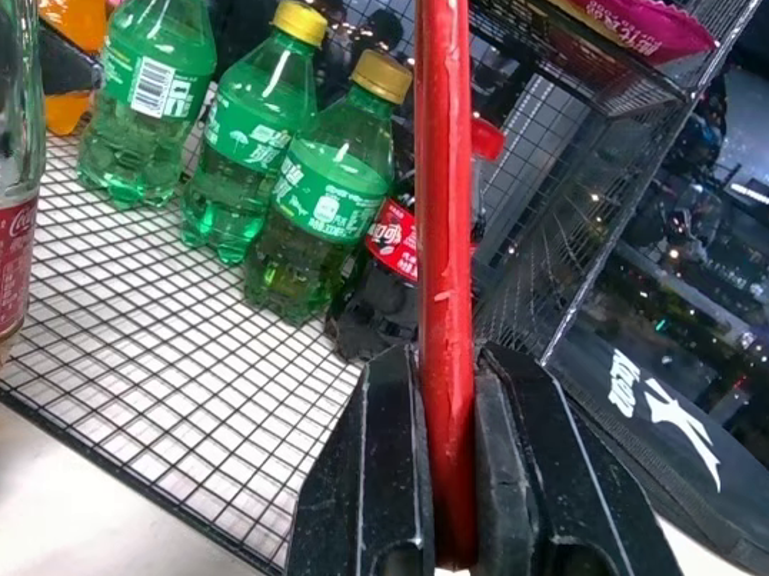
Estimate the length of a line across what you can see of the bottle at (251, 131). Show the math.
Physical size ≈ 15.3 cm
Opposite edges: (198, 245), (309, 8)
Apparent size = √((309 - 198)² + (245 - 8)²) = 262 px
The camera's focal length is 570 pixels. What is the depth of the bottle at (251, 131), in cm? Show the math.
Distance from the camera = focal length × physical size / apparent size = 570 × 15.3 / 262 = 33.3 cm
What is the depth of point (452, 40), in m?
0.074
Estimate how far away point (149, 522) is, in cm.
18.7
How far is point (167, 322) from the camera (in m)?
0.284
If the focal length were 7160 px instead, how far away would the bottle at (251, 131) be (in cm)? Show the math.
Distance from the camera = focal length × physical size / apparent size = 7160 × 15.3 / 262 = 418.1 cm
